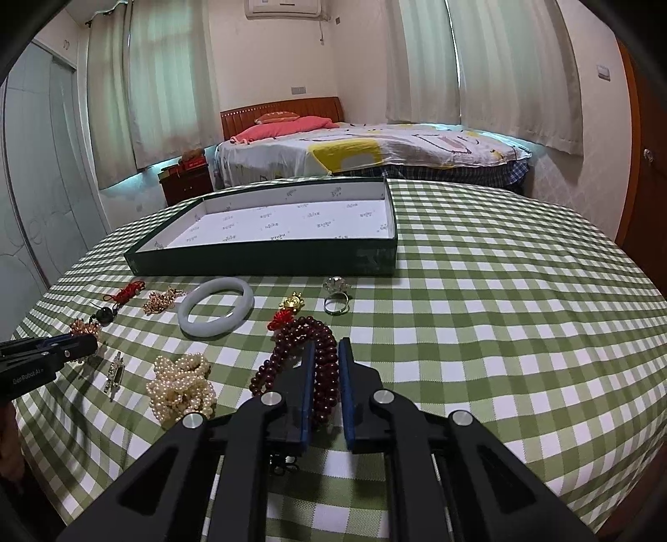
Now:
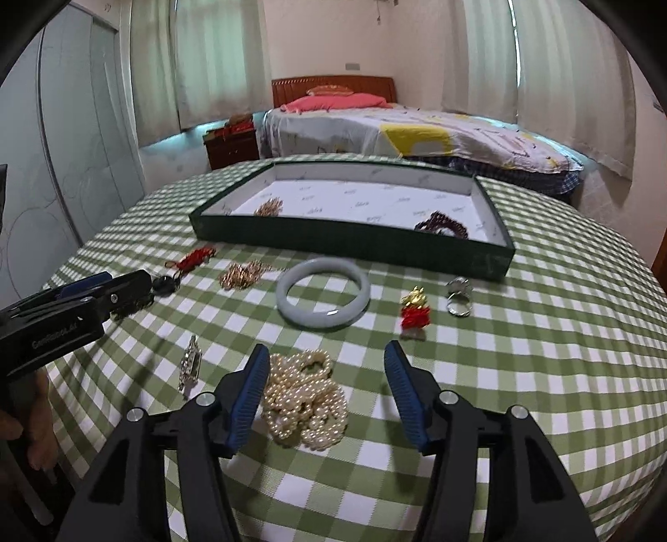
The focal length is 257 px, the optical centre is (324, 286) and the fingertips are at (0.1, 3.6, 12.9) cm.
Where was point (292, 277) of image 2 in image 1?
[192, 298]
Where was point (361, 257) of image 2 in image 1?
[257, 273]
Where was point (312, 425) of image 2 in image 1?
[186, 413]
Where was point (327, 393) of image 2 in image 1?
[197, 386]
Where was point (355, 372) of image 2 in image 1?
[228, 371]
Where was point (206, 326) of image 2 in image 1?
[130, 344]
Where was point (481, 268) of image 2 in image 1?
[366, 264]
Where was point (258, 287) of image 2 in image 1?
[170, 310]
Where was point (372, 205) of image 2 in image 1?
[281, 224]
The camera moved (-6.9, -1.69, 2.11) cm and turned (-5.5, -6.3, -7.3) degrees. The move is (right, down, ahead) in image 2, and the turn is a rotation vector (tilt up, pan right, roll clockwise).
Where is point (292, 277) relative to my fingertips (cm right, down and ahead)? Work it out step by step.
Match in image 1: (192, 298)
Lens distortion: too large to triangulate
Depth by eye ≈ 20.2 cm
Right of the camera = (x − centre x) × depth ÷ focal length = (292 − 324) × 20.2 ÷ 257 = -2.5 cm
Down from the camera = (y − centre y) × depth ÷ focal length = (277 − 286) × 20.2 ÷ 257 = -0.7 cm
Offset = (right, down, depth) − fingertips = (-2.5, -0.7, 20.2) − (0.1, 3.6, 12.9) = (-2.6, -4.3, 7.3) cm
Between the fingers? no
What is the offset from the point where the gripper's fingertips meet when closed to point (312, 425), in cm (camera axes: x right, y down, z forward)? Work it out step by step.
Match in image 1: (186, 413)
Lens distortion: too large to triangulate
Depth by eye ≈ 11.3 cm
Right of the camera ≈ -0.6 cm
Down from the camera ≈ 6.9 cm
Offset = (right, down, depth) − fingertips = (-0.6, 6.9, 11.3) − (0.1, 3.6, 12.9) = (-0.7, 3.3, -1.6) cm
Between the fingers? no
